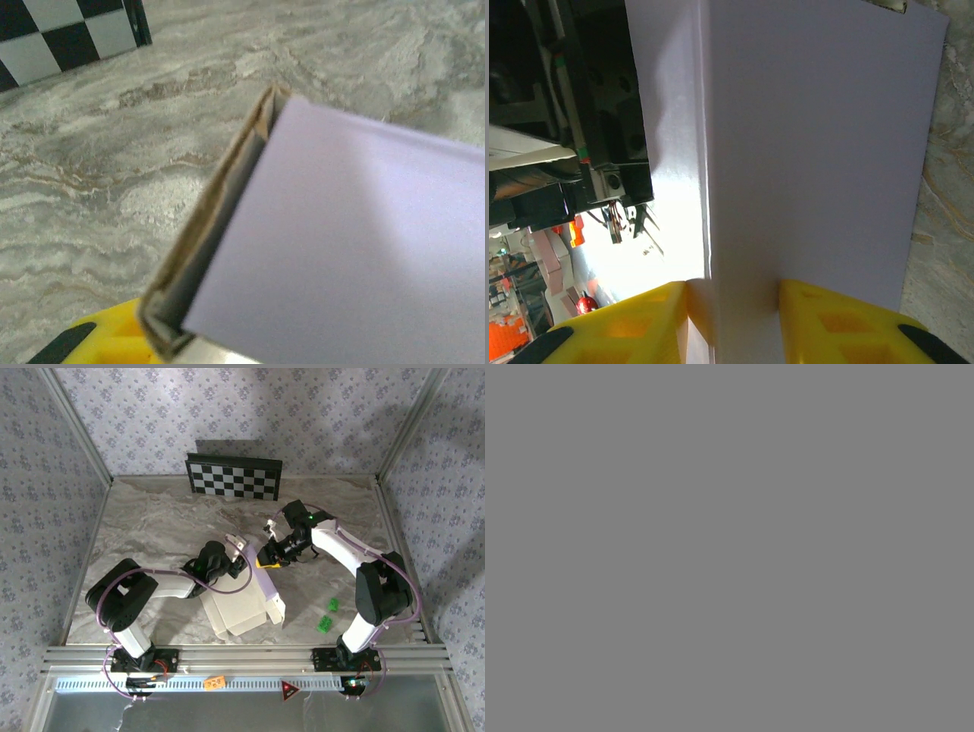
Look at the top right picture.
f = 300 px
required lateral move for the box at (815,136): Right
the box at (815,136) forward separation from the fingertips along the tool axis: 26 millimeters
